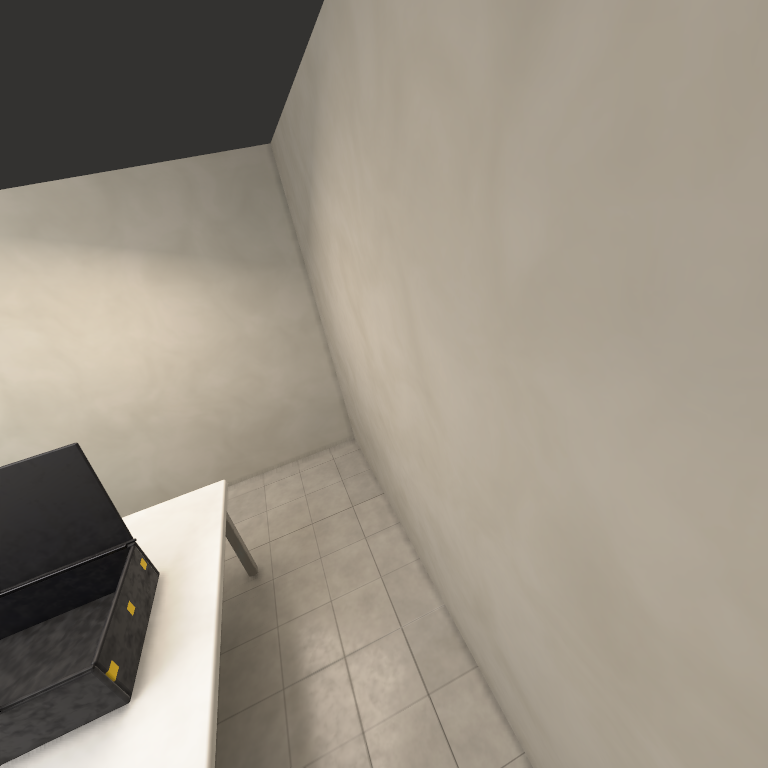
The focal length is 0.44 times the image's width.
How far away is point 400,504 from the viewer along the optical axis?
2255 mm

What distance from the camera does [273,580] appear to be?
2303mm

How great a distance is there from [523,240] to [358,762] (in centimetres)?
203.9

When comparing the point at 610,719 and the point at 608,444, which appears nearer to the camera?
the point at 608,444

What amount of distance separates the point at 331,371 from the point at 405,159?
97.52 inches

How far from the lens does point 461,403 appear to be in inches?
35.06

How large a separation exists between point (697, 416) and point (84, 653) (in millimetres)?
1997

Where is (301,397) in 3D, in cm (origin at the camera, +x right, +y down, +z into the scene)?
(-72.3, 11.8, 314.4)

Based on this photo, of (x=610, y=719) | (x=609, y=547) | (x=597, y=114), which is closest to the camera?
(x=597, y=114)

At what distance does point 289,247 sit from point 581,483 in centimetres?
259.9

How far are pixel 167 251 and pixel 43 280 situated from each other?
73.6 cm

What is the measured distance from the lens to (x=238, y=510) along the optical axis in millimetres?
2932

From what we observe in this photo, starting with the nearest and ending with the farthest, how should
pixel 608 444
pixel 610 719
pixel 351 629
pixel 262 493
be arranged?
1. pixel 608 444
2. pixel 610 719
3. pixel 351 629
4. pixel 262 493

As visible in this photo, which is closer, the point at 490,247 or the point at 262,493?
the point at 490,247

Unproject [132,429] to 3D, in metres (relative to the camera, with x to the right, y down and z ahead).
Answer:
(-1.933, 0.350, 2.760)

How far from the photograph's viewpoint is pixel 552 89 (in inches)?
15.50

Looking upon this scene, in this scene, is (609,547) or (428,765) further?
(428,765)

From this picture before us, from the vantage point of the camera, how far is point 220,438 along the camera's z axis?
9.943 feet

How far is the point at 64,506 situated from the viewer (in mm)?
1416

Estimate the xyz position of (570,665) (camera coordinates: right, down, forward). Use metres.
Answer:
(0.418, 0.631, 0.804)

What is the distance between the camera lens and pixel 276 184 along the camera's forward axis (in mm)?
2477

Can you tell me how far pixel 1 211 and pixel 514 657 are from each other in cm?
334.1

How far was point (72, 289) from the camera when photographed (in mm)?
2309
